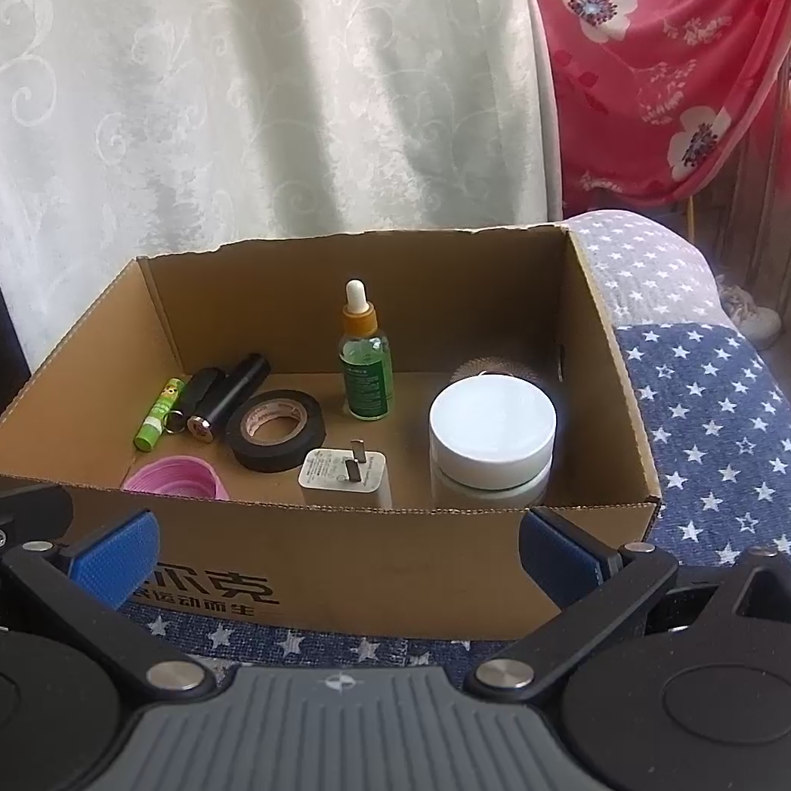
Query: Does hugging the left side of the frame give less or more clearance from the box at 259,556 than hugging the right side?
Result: less
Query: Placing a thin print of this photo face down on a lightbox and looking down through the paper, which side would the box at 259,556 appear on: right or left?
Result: right
